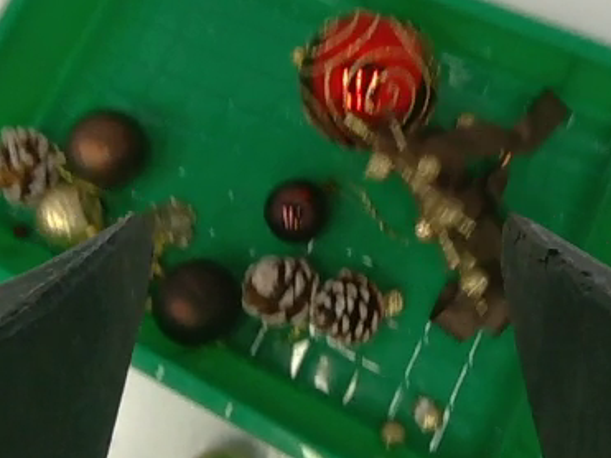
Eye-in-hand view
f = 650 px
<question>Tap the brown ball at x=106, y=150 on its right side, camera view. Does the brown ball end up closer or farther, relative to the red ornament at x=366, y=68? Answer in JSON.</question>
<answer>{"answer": "farther"}</answer>
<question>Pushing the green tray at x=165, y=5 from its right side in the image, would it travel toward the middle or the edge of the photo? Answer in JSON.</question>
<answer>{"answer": "the edge"}</answer>
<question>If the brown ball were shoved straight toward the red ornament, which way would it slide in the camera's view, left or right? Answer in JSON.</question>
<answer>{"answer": "right"}</answer>
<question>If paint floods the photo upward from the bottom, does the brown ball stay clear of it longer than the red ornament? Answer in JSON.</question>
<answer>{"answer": "no"}</answer>
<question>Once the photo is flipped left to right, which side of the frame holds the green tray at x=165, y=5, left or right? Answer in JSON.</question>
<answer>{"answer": "right"}</answer>
